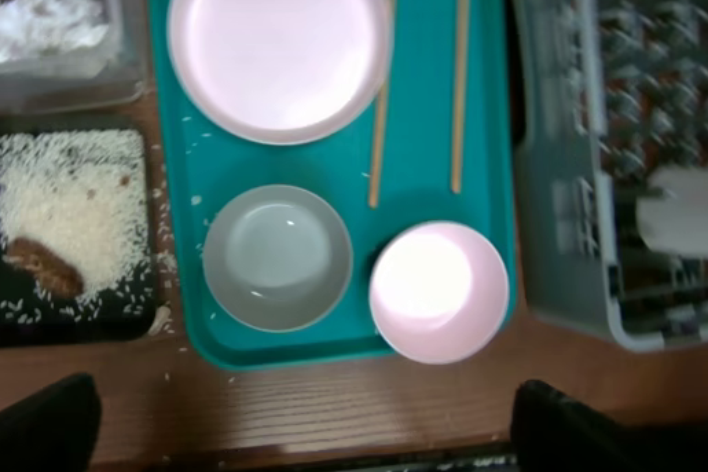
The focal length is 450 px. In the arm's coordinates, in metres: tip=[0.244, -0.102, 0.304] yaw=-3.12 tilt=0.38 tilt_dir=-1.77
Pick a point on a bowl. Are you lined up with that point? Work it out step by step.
Bowl: pixel (277, 251)
Spot straight below the gripper: (277, 247)
Gap right in the picture ≈ 0.000 m
Gap up in the picture ≈ -0.003 m
Picture right, in the arm's axes = (cos(yaw), sin(yaw)) = (cos(-3.12), sin(-3.12)) = (-1.000, -0.022)
Picture up, in the arm's axes = (-sin(yaw), cos(yaw)) = (0.022, -1.000)
Move = gap right × picture right + gap up × picture up = 0.000 × (-1.000, -0.022) + (-0.003) × (0.022, -1.000) = (0.000, 0.003) m
Goal = tip + move = (0.244, -0.102) + (0.000, 0.003) = (0.244, -0.099) m
Distance to move = √(0.000² + 0.003²) = 0.003 m
Lined up (within 0.02 m)? 0.003 < 0.02, so yes
